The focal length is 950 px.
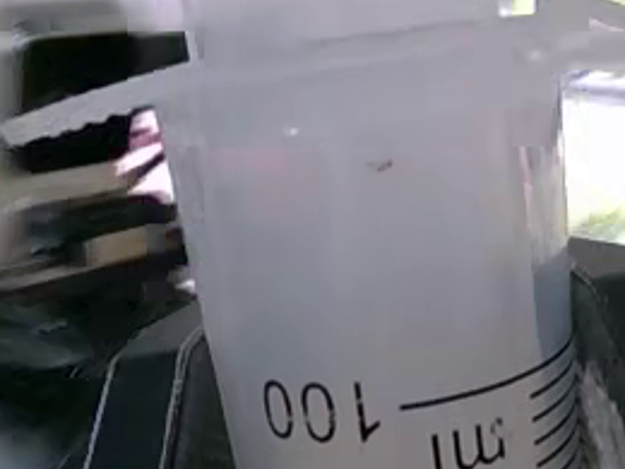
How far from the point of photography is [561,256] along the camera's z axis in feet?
0.26

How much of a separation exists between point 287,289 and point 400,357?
0.40 inches

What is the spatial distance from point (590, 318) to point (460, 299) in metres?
0.01

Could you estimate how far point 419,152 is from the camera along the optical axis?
0.07 meters

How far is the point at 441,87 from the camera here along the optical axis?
70 millimetres

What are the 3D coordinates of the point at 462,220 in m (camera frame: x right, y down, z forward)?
(0.011, -0.001, 0.073)

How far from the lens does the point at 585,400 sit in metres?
0.08

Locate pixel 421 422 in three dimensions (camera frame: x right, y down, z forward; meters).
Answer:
(0.009, 0.015, 0.074)

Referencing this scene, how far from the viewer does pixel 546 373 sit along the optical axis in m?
0.08

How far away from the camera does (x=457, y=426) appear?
0.07 metres

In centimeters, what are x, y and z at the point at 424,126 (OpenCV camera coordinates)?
(0.8, -0.8, 7.1)

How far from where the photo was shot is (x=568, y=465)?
0.08 meters

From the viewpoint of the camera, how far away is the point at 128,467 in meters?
0.07

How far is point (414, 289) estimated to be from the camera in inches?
2.86
